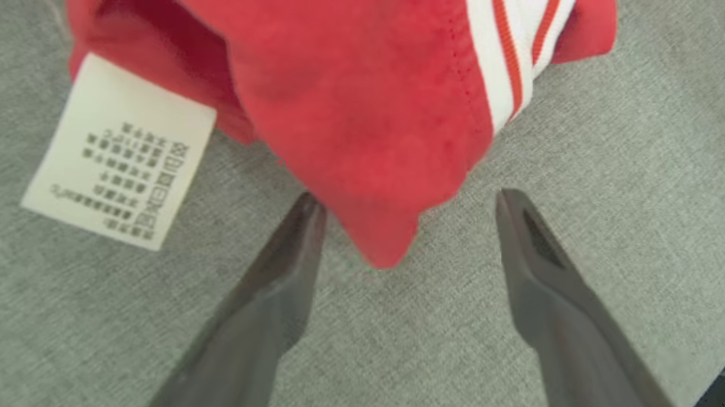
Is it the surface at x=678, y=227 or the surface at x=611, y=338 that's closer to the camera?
the surface at x=611, y=338
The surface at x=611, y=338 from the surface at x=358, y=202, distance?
1.8in
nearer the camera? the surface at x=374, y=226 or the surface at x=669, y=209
the surface at x=374, y=226
